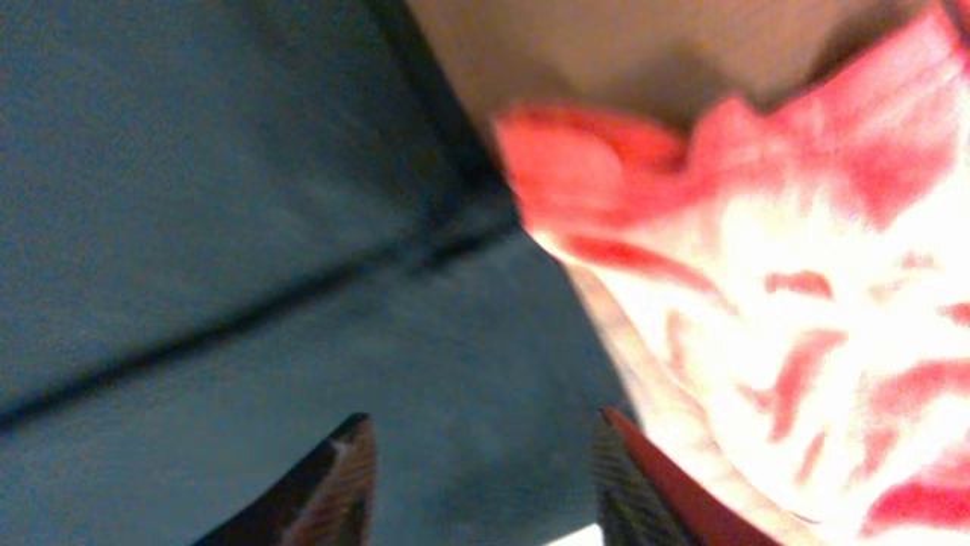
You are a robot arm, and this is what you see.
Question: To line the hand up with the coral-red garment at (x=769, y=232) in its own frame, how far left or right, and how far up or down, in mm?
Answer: 75 millimetres to the right; 27 millimetres up.

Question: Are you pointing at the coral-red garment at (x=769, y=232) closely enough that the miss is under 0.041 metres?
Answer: No.

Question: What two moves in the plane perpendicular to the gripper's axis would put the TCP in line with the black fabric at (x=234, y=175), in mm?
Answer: 77 millimetres to the left; 35 millimetres up.

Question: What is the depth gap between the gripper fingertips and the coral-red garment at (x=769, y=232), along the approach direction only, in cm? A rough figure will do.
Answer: 5 centimetres.

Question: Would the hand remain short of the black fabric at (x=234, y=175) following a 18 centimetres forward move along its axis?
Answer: No.

